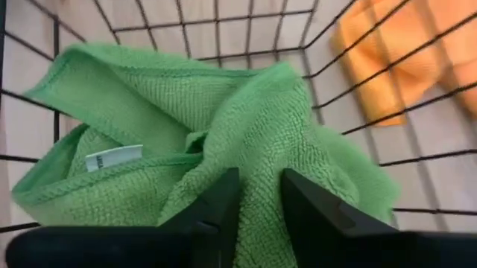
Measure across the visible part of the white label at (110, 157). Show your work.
True size ≈ 2.6 cm
Endpoints: (86, 164), (141, 149)
Size in the image = √((141 - 86)² + (164 - 149)²) = 57 px
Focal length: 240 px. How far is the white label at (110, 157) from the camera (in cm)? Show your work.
Depth = focal length × true size / size in the image = 240 × 2.6 / 57 = 10.9 cm
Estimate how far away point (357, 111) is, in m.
0.201
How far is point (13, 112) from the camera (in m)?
0.180
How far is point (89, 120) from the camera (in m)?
0.116
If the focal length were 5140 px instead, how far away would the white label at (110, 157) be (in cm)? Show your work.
Depth = focal length × true size / size in the image = 5140 × 2.6 / 57 = 234.5 cm
